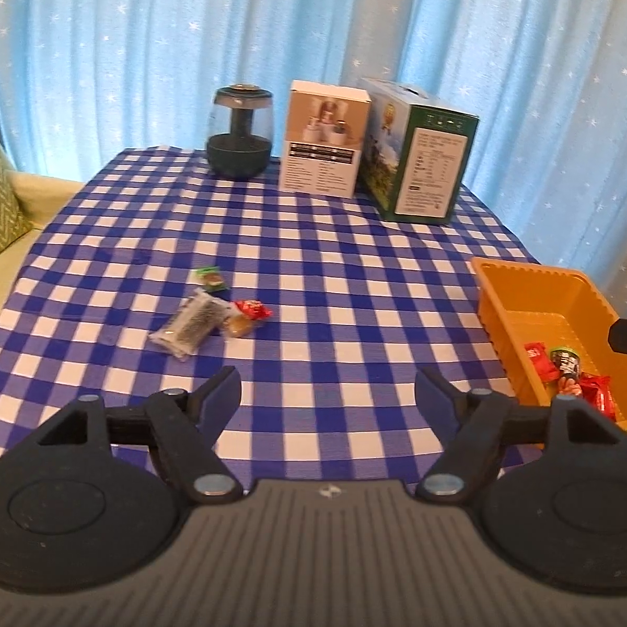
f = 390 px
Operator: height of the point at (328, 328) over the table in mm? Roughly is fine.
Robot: It's 0 millimeters up.
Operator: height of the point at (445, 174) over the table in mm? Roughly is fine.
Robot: It's 98 millimeters up.
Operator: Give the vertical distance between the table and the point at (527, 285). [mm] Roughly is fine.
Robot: Its height is 42 millimeters.
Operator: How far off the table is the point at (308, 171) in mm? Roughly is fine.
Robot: Its height is 39 millimeters.
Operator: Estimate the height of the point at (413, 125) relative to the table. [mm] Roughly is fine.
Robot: It's 171 millimeters up.
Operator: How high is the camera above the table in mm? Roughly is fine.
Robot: It's 300 millimeters up.
